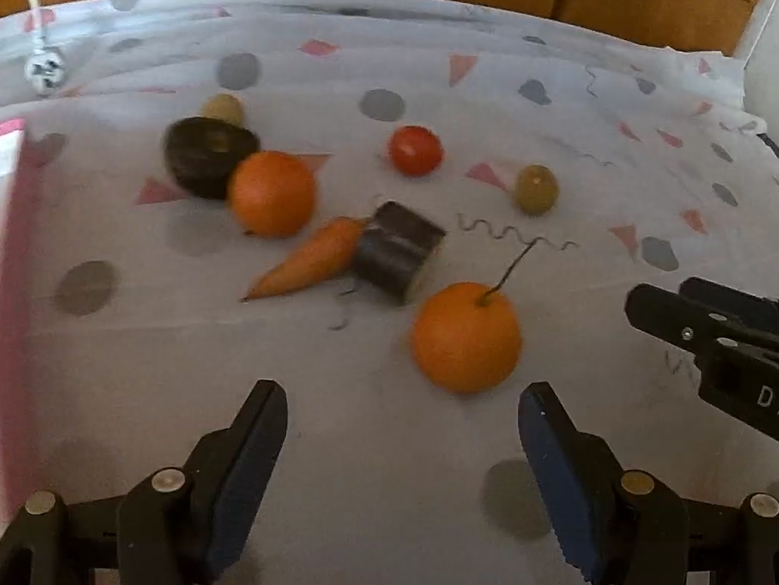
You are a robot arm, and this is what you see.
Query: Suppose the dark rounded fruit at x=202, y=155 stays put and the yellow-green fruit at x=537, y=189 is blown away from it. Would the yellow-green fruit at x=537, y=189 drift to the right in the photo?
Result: Yes
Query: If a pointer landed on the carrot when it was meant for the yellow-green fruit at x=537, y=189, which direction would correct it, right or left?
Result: Right
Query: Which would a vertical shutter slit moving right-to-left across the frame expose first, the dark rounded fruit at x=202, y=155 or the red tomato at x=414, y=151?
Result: The red tomato
